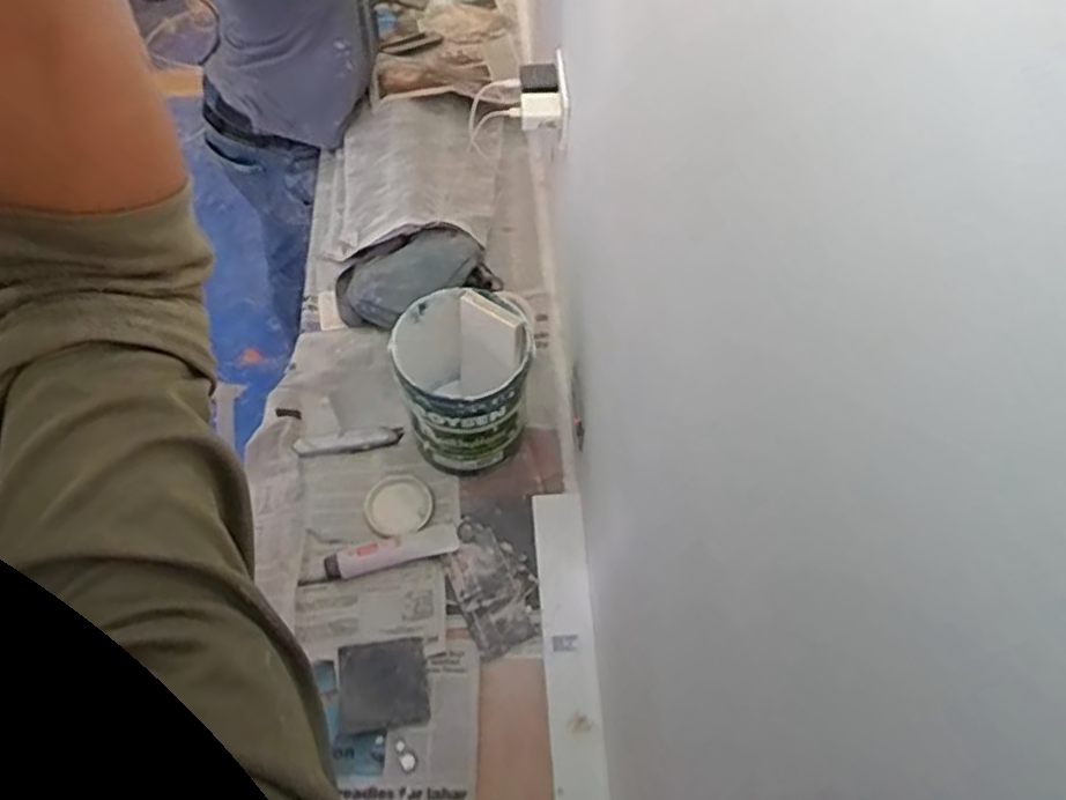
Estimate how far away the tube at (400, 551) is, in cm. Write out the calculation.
Edge pixels: (324, 570), (458, 535)
Physical size parallel to the image plane: about 18.8 cm
Size in pixels = sqrt((458 - 324)^2 + (570 - 535)^2) = 138 px
Focal length: about 740 px
Distance = focal length * physical size / size in pixels = 740 * 18.8 / 138 = 100.8 cm
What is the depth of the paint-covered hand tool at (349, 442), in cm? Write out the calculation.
Edge pixels: (293, 450), (404, 434)
Physical size parallel to the image plane: about 16.6 cm
Size in pixels = sqrt((404 - 293)^2 + (450 - 434)^2) = 112 px
Distance = focal length * physical size / size in pixels = 740 * 16.6 / 112 = 109.7 cm
